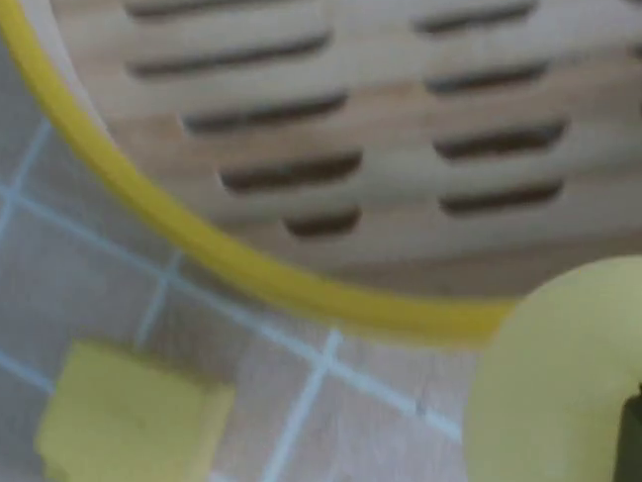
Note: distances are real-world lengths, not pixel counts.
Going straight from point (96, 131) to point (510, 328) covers 11.7 centimetres.
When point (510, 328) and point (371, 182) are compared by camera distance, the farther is point (371, 182).
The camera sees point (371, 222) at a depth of 22.2 centimetres.
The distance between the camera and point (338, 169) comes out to 22.8 centimetres.
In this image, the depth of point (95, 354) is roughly 22.4 centimetres.
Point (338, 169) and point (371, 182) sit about 1.0 centimetres from each other.
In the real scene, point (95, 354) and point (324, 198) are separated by 6.9 centimetres, point to point.
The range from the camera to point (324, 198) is 22.4 centimetres.
